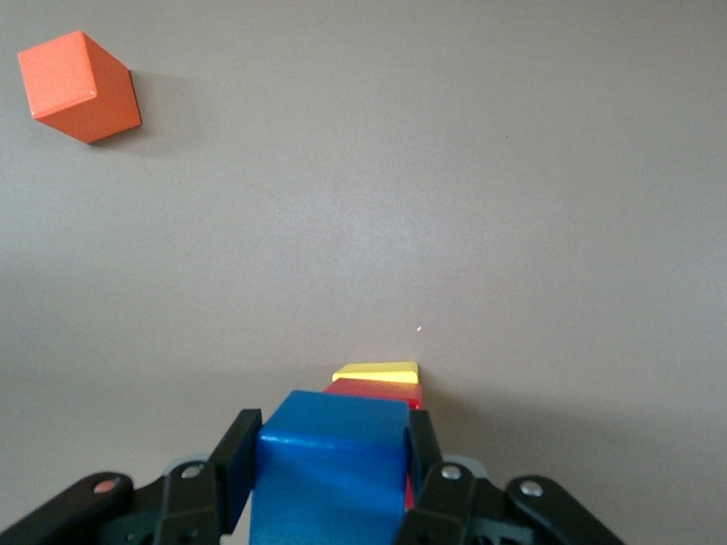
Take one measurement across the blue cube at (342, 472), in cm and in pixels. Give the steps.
Real span ≈ 4.7 cm
Edge pixels: (255, 466), (406, 477)
Span in pixels = √((406 − 255)² + (477 − 466)²) = 151 px
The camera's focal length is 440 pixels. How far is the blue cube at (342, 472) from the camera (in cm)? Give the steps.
Distance from the camera = focal length × real span ÷ span in pixels = 440 × 4.7 ÷ 151 = 13.7 cm
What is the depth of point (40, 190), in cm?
34.7
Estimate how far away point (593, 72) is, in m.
0.305
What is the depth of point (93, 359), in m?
0.331
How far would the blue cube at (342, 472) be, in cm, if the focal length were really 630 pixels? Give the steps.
Distance from the camera = focal length × real span ÷ span in pixels = 630 × 4.7 ÷ 151 = 19.6 cm
